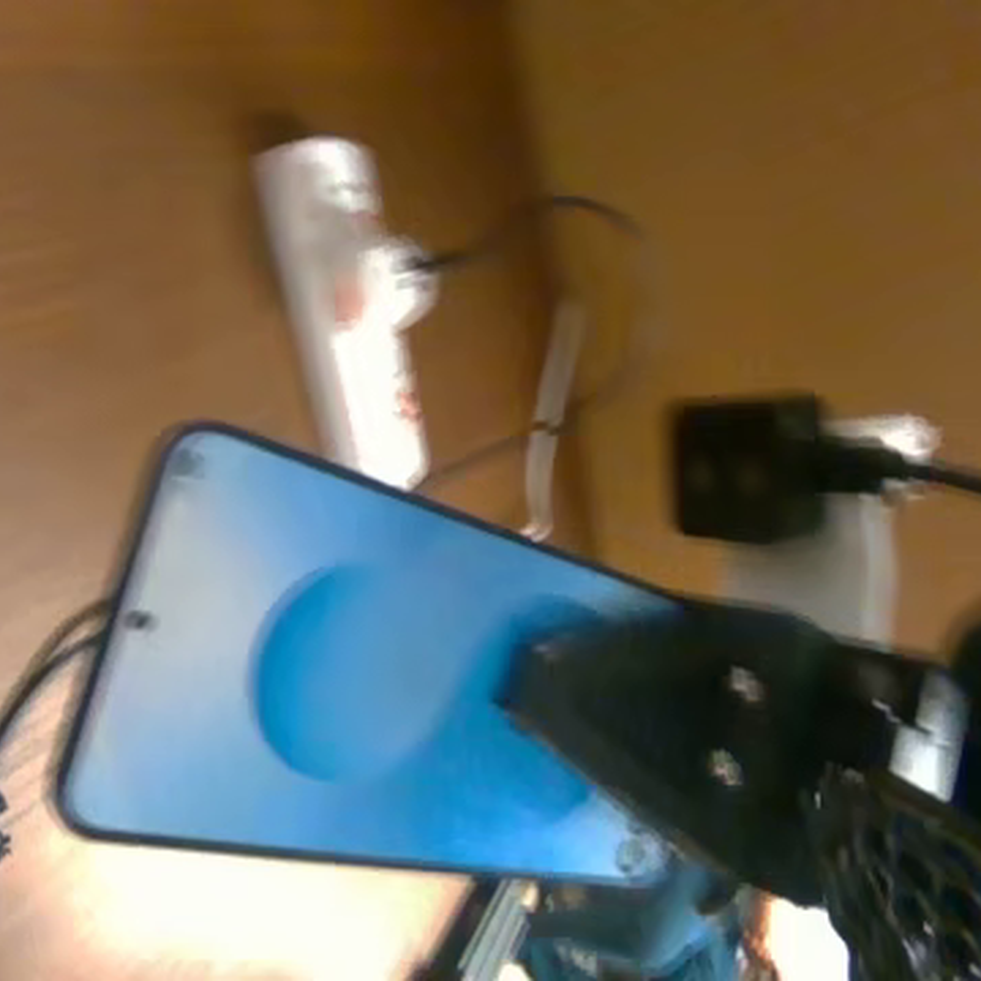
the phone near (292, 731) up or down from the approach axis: Down.
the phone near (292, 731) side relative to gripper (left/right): Left.
